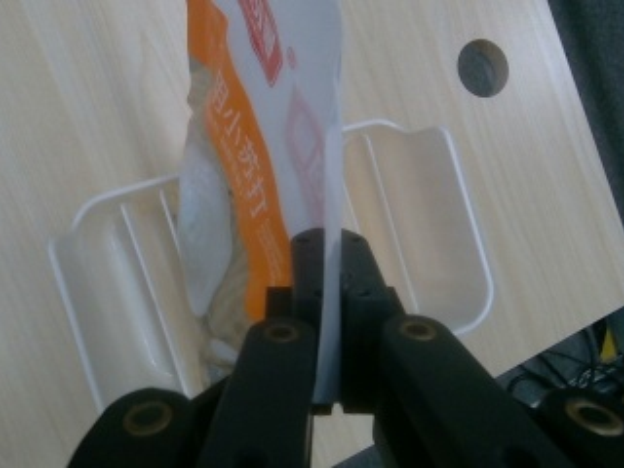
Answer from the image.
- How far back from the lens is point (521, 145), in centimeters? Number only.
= 38.0
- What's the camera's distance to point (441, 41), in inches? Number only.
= 14.2
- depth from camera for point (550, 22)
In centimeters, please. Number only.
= 38.8
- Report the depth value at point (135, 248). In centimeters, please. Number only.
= 29.7
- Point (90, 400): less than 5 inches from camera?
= no
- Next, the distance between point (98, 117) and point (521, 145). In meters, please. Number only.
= 0.346
